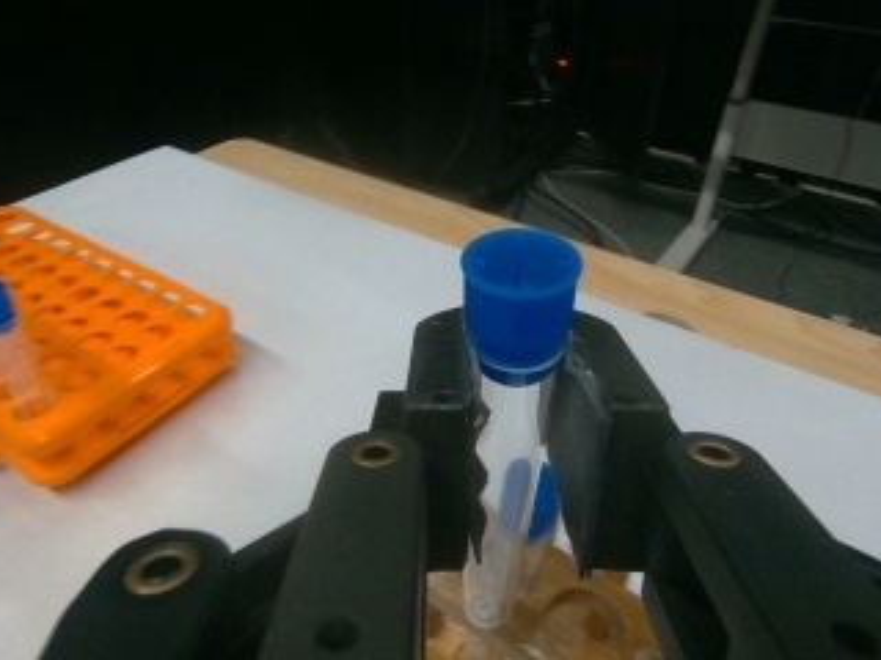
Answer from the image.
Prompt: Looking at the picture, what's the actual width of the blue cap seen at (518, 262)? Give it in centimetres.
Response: 1.4 cm.

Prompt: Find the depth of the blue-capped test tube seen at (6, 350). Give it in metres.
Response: 0.255 m.

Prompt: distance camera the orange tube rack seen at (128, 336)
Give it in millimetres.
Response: 324 mm.

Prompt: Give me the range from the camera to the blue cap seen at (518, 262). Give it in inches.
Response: 3.0 in.

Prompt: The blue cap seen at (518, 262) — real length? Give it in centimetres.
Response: 2.1 cm.

